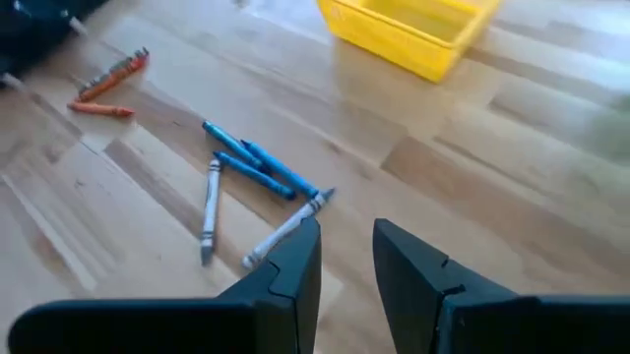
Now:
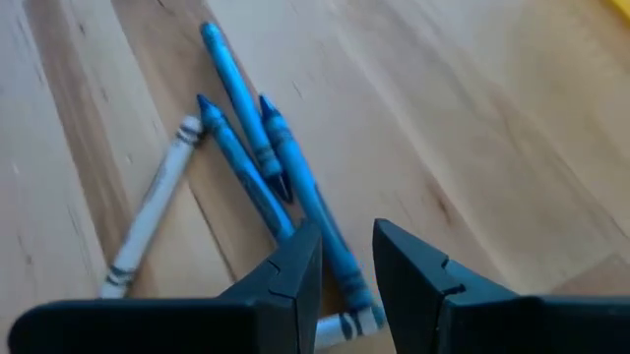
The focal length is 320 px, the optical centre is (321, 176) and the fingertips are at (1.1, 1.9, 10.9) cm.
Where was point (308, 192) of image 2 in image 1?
[278, 165]
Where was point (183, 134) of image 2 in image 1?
[212, 168]
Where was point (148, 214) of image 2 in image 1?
[210, 207]
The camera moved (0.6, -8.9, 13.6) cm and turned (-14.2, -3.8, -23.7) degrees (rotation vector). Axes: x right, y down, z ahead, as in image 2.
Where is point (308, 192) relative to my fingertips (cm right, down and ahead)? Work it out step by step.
Same point in image 1: (278, 165)
Lens distortion: small
Without the rotation = (278, 165) rotated by (14.2, 3.8, 23.7) degrees = (323, 73)
Shift in y = 73 - 192 = -119 px
Pixels from centre = 73 - 176 = -103 px
Depth = (focal length × move down - pixels from centre × move ahead) / shift = (320 × (-8.9) - (-103) × 13.6) / (-119) = (-2848 - (-1400.8)) / (-119) = -1447.2 / (-119) = 12.2 cm
Right of the camera = (x - centre x) × depth / focal length = (308 - 321) × 12.2 / 320 = -0.5 cm
Down from the camera = (y - centre y) × depth / focal length = (192 - 176) × 12.2 / 320 = 0.6 cm
From the fingertips = (right, down, depth) - fingertips = (-0.5, 0.6, 12.2) - (1.1, 1.9, 10.9) = (-1.6, -1.3, 1.3) cm
If I closed now, would that point be between the fingertips? no
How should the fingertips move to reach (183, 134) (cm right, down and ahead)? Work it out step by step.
Same point in image 1: (212, 168)
Lens distortion: small
Without the rotation = (212, 168) rotated by (14.2, 3.8, 23.7) degrees = (259, 48)
Shift in y = 48 - 134 = -86 px
Pixels from centre = 48 - 176 = -128 px
Depth = (focal length × move down - pixels from centre × move ahead) / shift = (320 × (-8.9) - (-128) × 13.6) / (-86) = (-2848 - (-1740.8)) / (-86) = -1107.2 / (-86) = 12.9 cm
Right of the camera = (x - centre x) × depth / focal length = (183 - 321) × 12.9 / 320 = -5.6 cm
Down from the camera = (y - centre y) × depth / focal length = (134 - 176) × 12.9 / 320 = -1.7 cm
From the fingertips = (right, down, depth) - fingertips = (-5.6, -1.7, 12.9) - (1.1, 1.9, 10.9) = (-6.7, -3.6, 2.0) cm
If I closed now, would that point be between the fingertips? no
